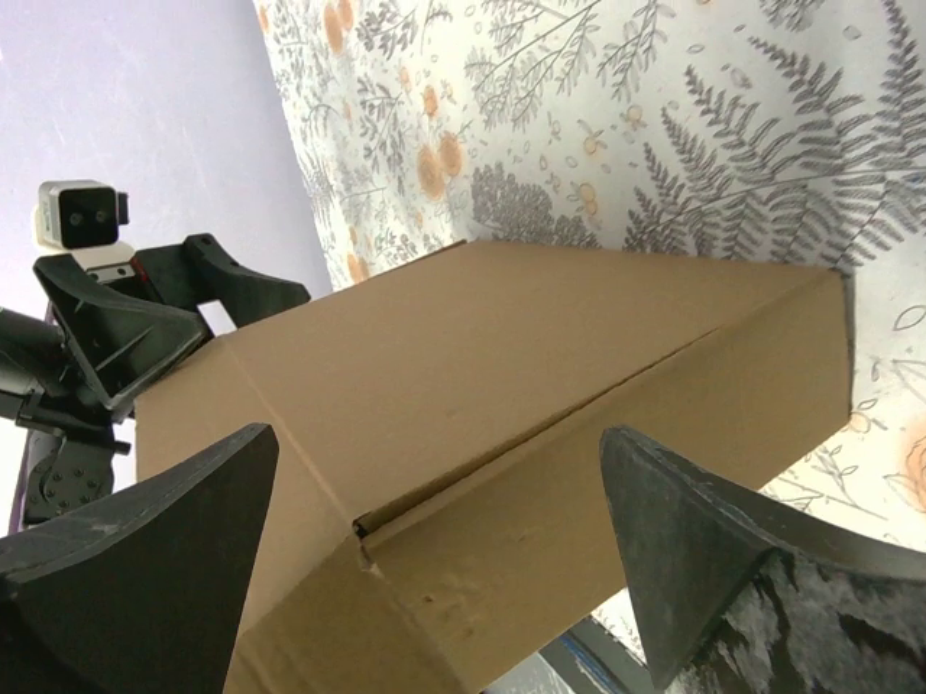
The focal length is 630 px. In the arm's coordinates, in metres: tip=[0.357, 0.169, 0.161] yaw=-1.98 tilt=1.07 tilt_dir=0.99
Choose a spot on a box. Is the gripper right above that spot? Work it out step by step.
Box: pixel (437, 383)
Where the gripper would land: (858, 253)
Gap right in the image ~ -0.046 m
Gap up in the image ~ -0.035 m
Image right, in the arm's axes = (cos(yaw), sin(yaw)) = (cos(-1.98), sin(-1.98)) = (-0.398, -0.917)
Image up, in the arm's axes = (-sin(yaw), cos(yaw)) = (0.917, -0.398)
Move = gap right * image right + gap up * image up = -0.046 * (-0.398, -0.917) + (-0.035) * (0.917, -0.398) = (-0.014, 0.056) m
Target = tip + move = (0.357, 0.169) + (-0.014, 0.056) = (0.343, 0.225) m
Length of the move = sqrt((-0.014)**2 + 0.056**2) = 0.058 m
Lined up (within 0.02 m)? 0.058 >= 0.02, so no
